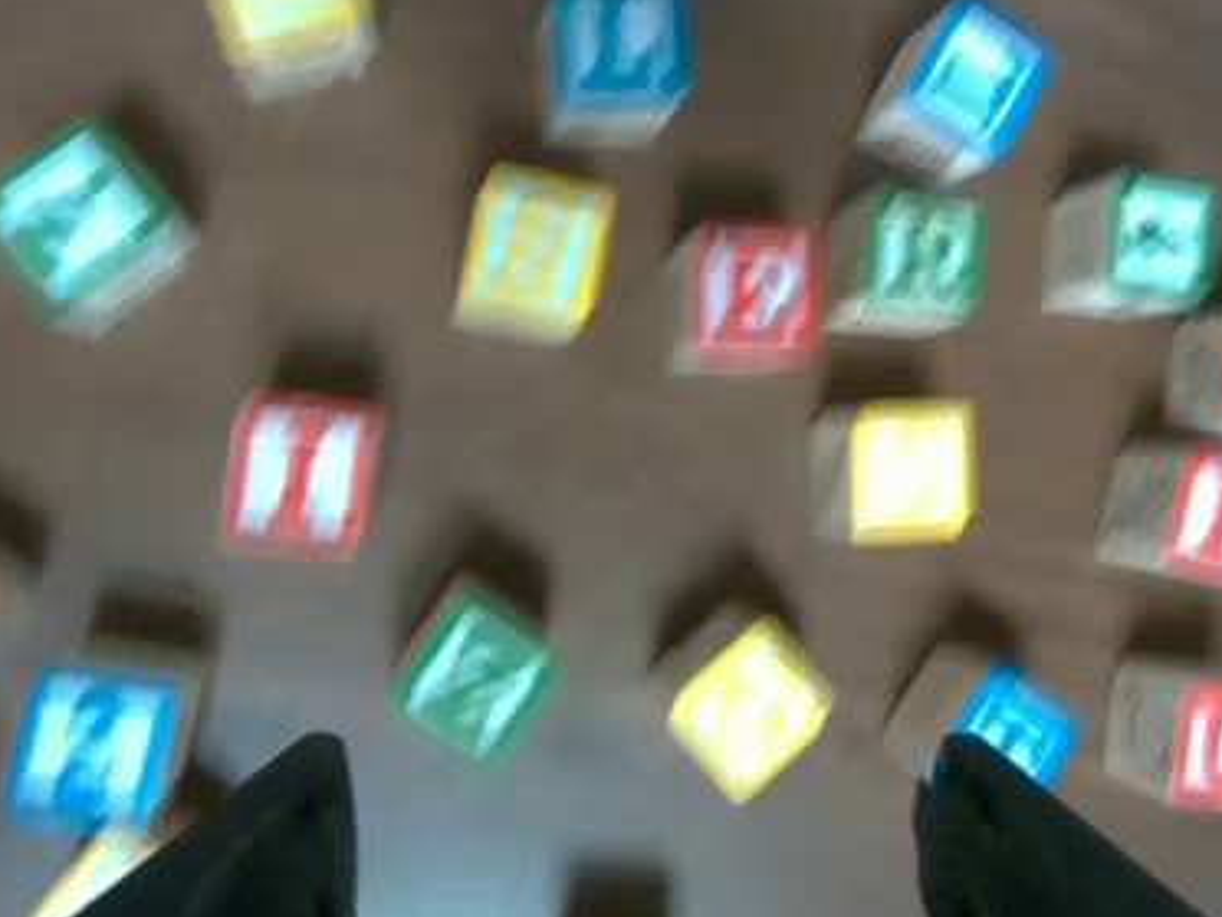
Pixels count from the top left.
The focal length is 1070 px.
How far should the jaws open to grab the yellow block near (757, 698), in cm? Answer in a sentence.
Measured across, the yellow block near (757, 698) comes to 3.5cm.

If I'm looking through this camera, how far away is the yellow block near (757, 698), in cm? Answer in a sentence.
From where the picture was taken, the yellow block near (757, 698) is about 25.7cm away.

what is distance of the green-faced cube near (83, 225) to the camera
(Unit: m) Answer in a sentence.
The estimated depth of the green-faced cube near (83, 225) from the camera is 0.229m.

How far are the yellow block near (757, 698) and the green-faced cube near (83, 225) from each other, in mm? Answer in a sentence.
The estimated distance from the green-faced cube near (83, 225) to the yellow block near (757, 698) is 186mm.

